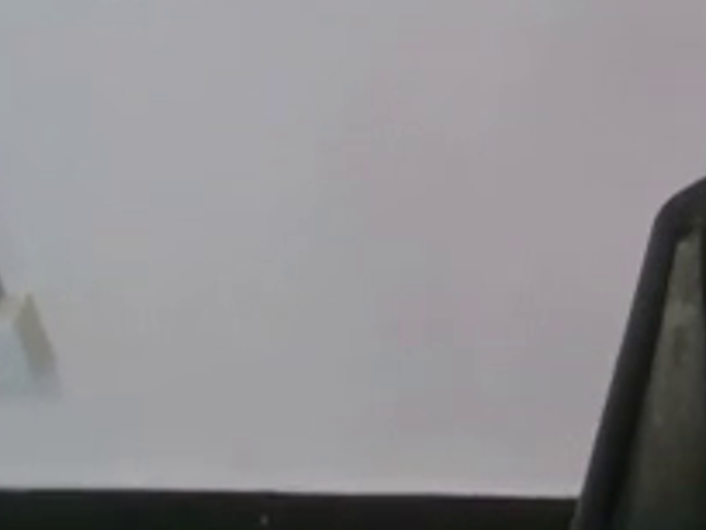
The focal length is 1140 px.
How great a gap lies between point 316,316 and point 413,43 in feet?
0.971

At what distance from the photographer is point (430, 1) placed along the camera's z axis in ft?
2.681

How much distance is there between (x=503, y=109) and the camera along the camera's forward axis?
864 millimetres

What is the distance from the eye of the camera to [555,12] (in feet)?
2.637

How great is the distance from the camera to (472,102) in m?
0.866

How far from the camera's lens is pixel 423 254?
3.198 feet

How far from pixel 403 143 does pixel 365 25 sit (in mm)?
104

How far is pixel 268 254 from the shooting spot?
0.998 metres

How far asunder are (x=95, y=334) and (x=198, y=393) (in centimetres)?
10.7

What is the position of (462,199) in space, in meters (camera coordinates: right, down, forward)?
(0.089, -0.053, 0.929)

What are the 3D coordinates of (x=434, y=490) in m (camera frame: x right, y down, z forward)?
(0.085, 0.234, 1.190)

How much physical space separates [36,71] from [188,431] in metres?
0.404

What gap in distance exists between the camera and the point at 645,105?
0.843 m

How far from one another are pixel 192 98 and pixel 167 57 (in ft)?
0.123

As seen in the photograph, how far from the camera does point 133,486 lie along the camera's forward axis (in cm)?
123.4

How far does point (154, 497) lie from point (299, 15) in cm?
58.8

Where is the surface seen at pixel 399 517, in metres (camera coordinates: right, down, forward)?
(0.051, 0.266, 1.211)

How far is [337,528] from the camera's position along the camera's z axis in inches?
48.42
